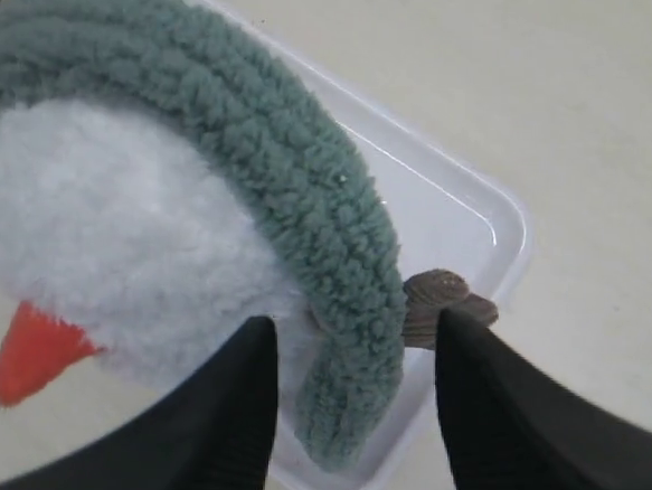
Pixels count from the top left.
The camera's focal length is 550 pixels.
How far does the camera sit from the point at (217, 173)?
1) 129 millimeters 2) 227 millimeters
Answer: 1
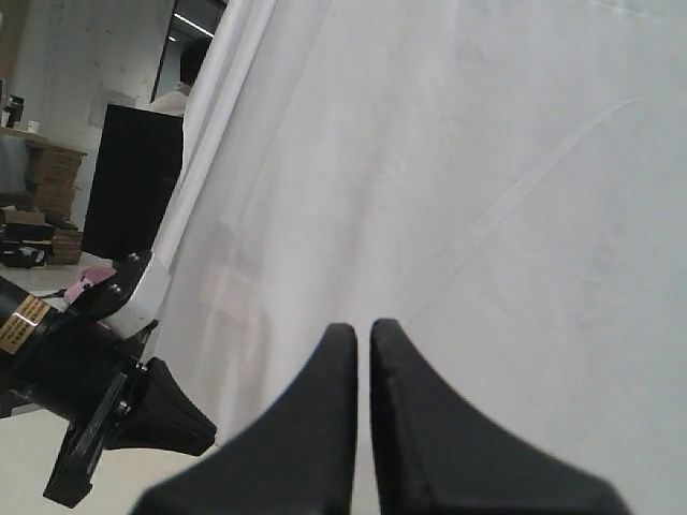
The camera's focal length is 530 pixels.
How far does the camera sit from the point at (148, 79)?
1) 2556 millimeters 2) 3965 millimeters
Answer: 2
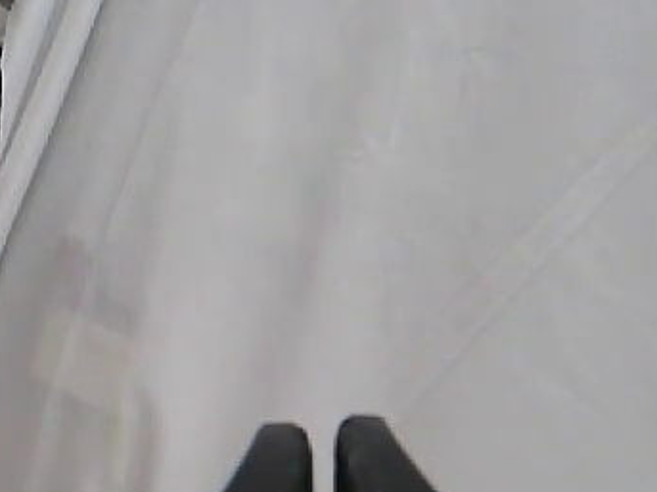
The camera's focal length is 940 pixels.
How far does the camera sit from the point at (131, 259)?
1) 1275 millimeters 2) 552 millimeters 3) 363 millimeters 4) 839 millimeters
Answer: 4
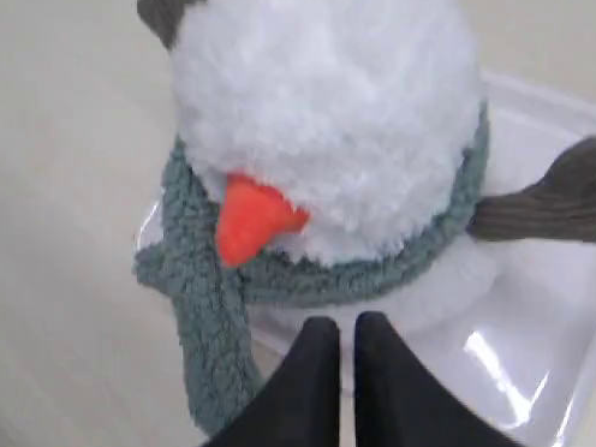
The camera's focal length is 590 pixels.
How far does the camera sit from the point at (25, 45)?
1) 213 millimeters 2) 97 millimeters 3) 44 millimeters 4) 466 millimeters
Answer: 4
